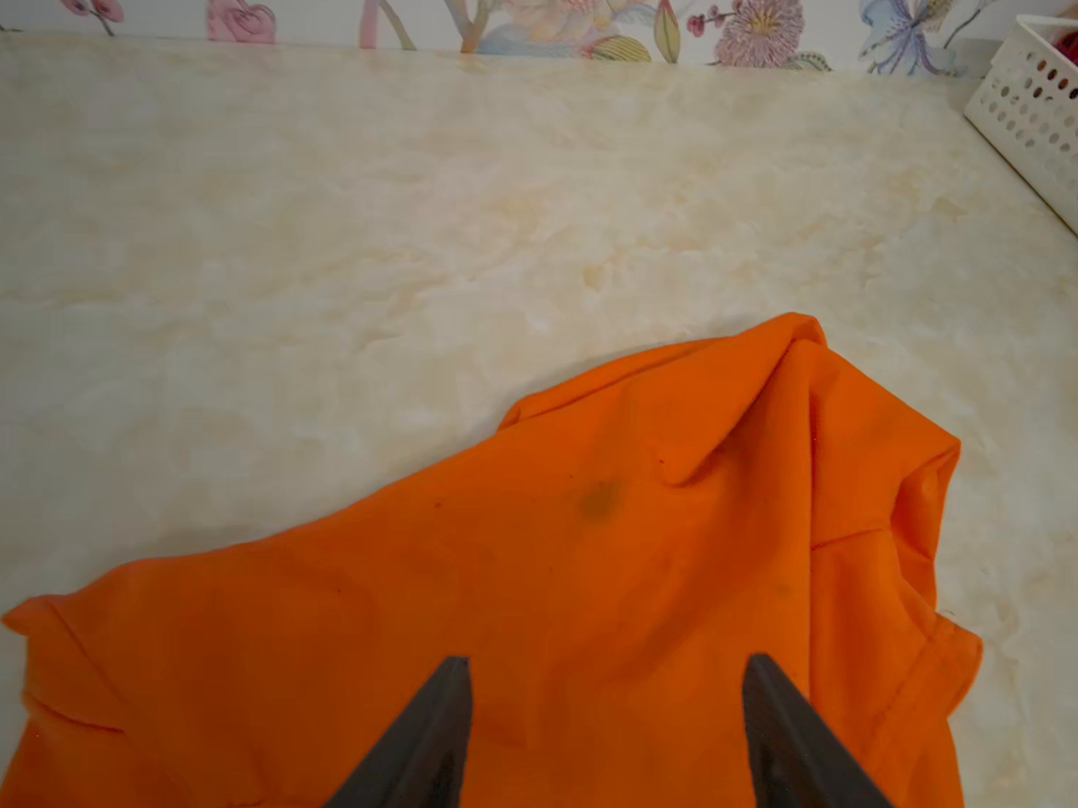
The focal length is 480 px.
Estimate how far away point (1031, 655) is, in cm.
24.3
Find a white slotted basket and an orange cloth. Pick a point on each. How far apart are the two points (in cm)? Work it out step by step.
White slotted basket: pixel (1065, 149), depth ≈ 43.7 cm
Orange cloth: pixel (691, 512), depth ≈ 20.8 cm
Difference in the image plane ≈ 45.9 cm
Depth difference = 43.7 - 20.8 = 22.9 cm
Distance = √(difference in the image plane² + depth difference²) = √(45.9² + 22.9²) = 51.3 cm
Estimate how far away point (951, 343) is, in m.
0.346
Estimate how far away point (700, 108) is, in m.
0.443
